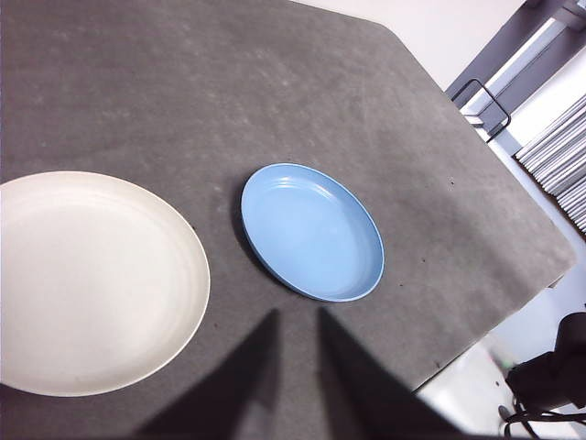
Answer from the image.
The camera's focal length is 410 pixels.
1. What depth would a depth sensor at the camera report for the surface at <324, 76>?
31.5 in, roughly.
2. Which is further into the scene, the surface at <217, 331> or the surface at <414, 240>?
The surface at <414, 240> is farther.
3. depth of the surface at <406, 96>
Roughly 37.2 in from the viewpoint.
